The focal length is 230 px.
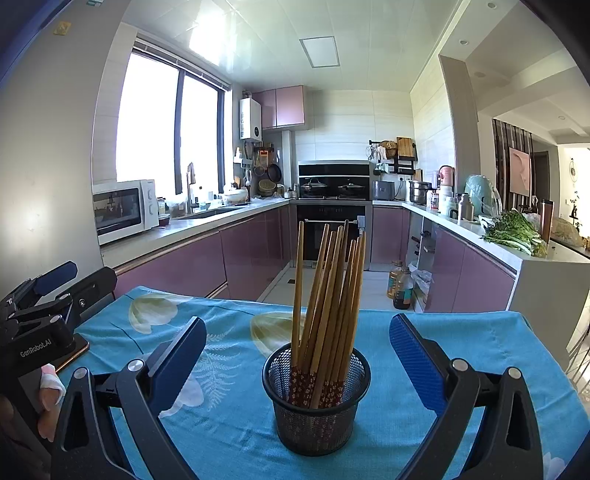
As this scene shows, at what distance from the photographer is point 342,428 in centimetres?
14.8

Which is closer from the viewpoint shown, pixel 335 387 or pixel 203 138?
pixel 335 387

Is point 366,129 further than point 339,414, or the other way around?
point 366,129

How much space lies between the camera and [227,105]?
6.738ft

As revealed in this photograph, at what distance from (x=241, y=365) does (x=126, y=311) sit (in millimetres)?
327

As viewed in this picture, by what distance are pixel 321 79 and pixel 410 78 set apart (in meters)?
1.061

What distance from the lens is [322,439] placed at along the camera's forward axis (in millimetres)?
148

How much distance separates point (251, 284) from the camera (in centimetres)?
165.0

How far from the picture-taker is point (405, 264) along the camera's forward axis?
7.098ft

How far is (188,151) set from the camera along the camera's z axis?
1.745 metres

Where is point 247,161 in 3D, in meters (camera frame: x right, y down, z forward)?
(-0.560, -1.079, 2.397)

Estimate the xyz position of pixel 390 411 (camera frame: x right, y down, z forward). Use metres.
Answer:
(0.107, 0.178, 0.197)

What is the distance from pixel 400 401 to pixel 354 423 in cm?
6.3

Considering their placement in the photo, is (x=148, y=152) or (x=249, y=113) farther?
(x=249, y=113)

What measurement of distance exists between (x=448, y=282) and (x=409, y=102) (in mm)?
2557

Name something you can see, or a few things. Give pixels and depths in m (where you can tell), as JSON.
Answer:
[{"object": "blue flowered tablecloth", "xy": [461, 332], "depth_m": 0.296}, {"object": "black mesh cup", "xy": [317, 417]}, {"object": "microwave", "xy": [124, 211], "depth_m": 0.749}]

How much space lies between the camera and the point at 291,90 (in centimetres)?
228.2

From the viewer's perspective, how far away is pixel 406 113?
2.268m
